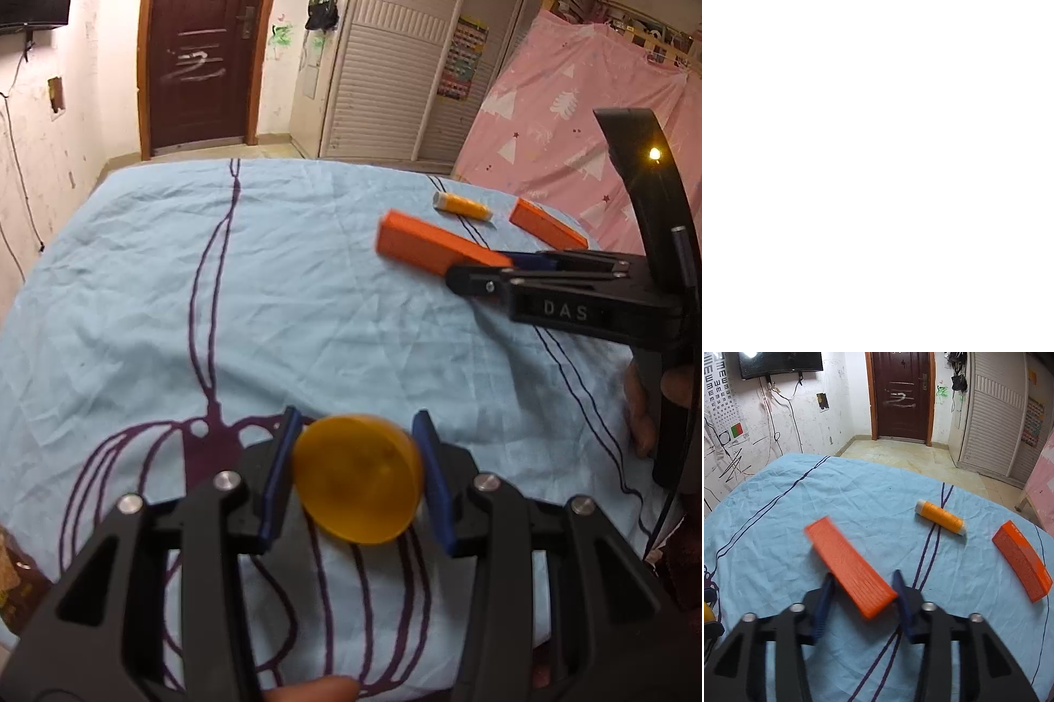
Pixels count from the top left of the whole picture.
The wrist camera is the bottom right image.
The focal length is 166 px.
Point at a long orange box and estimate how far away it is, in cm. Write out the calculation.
Position in the image: (845, 562)
Endpoints: (834, 577), (860, 554)
Span in the image = sqrt((860 - 834)^2 + (577 - 554)^2) = 35 px
Physical span: about 2.3 cm
Distance from the camera = focal length * physical span / span in the image = 166 * 2.3 / 35 = 10.9 cm
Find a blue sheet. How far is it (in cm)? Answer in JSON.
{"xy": [861, 502], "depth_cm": 18.4}
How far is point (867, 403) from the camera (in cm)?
179.6
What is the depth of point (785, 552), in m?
0.15
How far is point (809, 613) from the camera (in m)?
0.08
